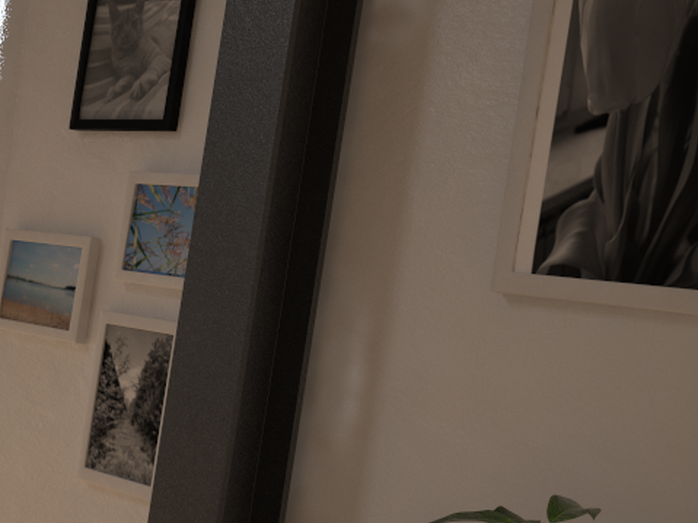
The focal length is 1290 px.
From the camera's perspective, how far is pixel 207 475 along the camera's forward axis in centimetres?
171

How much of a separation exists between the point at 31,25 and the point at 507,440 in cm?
128

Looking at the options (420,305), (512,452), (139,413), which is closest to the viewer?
(512,452)

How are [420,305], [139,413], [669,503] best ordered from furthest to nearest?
[139,413], [420,305], [669,503]

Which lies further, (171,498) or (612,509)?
(171,498)

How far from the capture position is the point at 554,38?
1.65 m

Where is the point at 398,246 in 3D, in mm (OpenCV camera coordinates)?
(67, -20, 1784)

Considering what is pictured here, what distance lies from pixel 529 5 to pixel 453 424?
0.55 m

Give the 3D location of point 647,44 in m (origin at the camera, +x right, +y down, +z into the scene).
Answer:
(0.35, -0.25, 1.57)

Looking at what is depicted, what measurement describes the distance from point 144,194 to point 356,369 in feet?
1.72

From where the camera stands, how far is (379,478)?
175cm

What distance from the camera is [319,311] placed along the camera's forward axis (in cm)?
186

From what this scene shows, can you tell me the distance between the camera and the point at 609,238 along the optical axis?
1.57 meters

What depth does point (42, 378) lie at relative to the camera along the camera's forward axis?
2230mm

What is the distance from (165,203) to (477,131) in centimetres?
58

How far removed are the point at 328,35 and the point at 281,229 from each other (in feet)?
0.93

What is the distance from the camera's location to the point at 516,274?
5.36ft

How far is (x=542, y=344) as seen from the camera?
64.0 inches

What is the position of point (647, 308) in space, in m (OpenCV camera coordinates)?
(0.34, 0.05, 1.52)

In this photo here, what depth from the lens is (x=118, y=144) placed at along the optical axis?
2.19 metres

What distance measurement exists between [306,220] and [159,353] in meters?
0.37

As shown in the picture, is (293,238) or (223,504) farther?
(293,238)
